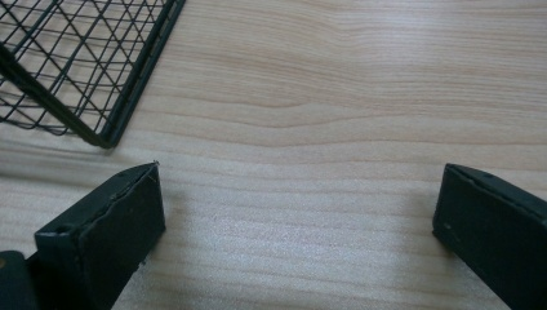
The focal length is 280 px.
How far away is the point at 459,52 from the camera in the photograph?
0.429ft

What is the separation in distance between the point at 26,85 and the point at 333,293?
10.3cm

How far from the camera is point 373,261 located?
9.0 centimetres

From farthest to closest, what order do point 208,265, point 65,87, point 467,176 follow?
point 65,87
point 208,265
point 467,176

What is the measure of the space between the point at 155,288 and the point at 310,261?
0.05 m

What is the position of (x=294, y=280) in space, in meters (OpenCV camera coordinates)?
(0.007, 0.040, 0.088)

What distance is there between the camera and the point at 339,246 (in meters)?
0.09

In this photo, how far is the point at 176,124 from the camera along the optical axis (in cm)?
11.4

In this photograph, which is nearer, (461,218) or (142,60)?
(461,218)

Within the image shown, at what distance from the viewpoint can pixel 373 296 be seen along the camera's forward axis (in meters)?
0.09

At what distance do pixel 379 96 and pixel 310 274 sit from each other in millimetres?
78

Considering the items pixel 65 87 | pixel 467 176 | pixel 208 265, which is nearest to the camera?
pixel 467 176

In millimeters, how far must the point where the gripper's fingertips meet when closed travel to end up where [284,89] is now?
36

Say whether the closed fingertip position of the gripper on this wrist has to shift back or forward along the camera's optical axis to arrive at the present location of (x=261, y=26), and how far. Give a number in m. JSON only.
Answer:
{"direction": "forward", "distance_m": 0.027}

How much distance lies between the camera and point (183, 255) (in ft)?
0.30

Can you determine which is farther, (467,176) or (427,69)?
(427,69)

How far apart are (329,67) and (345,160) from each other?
47 millimetres

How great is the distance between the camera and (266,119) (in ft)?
0.38

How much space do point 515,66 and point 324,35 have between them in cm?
8.7

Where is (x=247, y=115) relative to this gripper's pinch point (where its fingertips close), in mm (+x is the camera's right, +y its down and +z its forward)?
(-20, -23, 3)

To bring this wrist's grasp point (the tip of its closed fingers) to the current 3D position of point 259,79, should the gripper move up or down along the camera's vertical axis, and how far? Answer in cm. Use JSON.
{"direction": "up", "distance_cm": 4.0}

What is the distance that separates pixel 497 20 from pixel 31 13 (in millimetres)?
239

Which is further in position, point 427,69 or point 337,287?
point 427,69

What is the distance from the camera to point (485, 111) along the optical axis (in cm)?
11.6

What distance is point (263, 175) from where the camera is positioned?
0.10m

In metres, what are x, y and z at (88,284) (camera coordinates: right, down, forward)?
(-0.037, 0.026, 0.056)

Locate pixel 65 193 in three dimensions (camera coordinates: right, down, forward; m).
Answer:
(-0.076, 0.014, 0.101)
